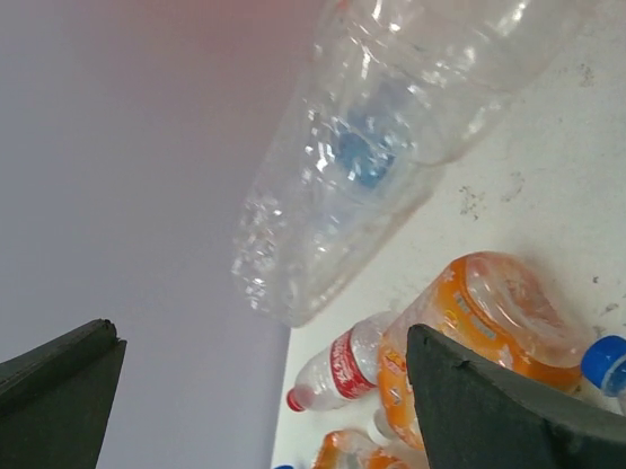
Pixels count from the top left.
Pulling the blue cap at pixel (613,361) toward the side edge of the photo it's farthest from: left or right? Left
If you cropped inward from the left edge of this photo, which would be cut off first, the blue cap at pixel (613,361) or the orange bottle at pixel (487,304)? The orange bottle
